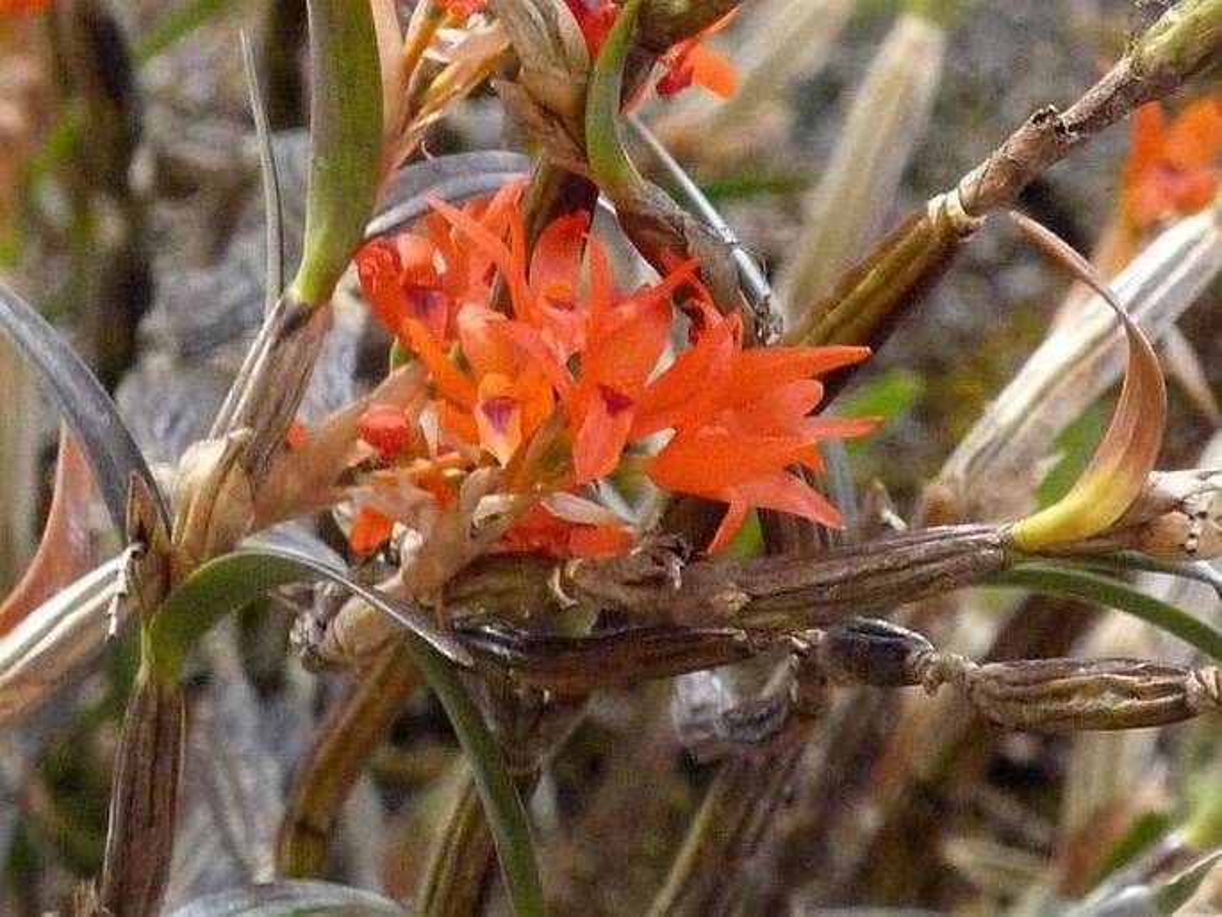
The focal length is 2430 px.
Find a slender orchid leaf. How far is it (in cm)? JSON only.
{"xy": [1121, 436], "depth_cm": 24.1}
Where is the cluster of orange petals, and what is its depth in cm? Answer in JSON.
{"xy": [589, 373], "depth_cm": 23.9}
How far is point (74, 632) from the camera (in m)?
0.290
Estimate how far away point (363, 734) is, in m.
0.303
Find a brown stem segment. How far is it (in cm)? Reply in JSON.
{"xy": [341, 760], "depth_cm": 30.7}
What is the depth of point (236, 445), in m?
0.250
